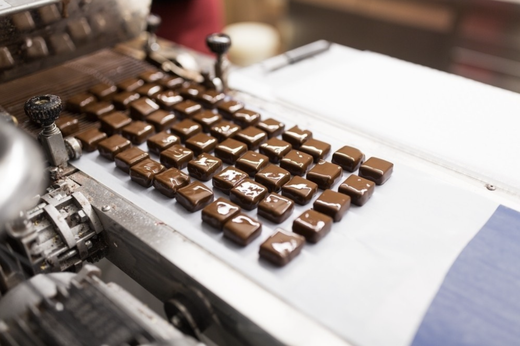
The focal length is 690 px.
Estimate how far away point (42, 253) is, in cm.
43.0
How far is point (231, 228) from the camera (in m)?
0.44
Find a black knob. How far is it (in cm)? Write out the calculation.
Location: (43, 109)
Opposite edges: (25, 110), (61, 107)
Apparent span = √((61 - 25)² + (110 - 107)²) = 36 px
True span ≈ 2.5 cm
Depth = focal length · true span / apparent span = 690 · 2.5 / 36 = 47.9 cm
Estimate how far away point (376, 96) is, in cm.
62.6
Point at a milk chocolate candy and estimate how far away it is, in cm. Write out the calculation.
Location: (282, 247)
Opposite edges: (260, 255), (304, 238)
Apparent span = √((304 - 260)² + (255 - 238)²) = 47 px
True span ≈ 3.0 cm
Depth = focal length · true span / apparent span = 690 · 3.0 / 47 = 44.0 cm
